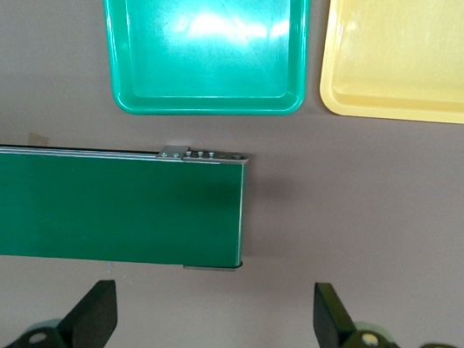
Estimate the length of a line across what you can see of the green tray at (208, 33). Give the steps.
Real size ≈ 25.0 cm
Edge pixels: (107, 36), (307, 36)
Size in pixels = 307 − 107 = 200 px
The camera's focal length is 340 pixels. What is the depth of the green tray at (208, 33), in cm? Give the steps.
Distance = focal length × real size ÷ size in pixels = 340 × 25.0 ÷ 200 = 42.5 cm
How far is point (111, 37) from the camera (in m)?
0.420
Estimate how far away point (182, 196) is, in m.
0.435
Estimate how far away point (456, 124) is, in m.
0.463
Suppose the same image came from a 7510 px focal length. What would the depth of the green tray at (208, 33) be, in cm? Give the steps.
Distance = focal length × real size ÷ size in pixels = 7510 × 25.0 ÷ 200 = 938.8 cm
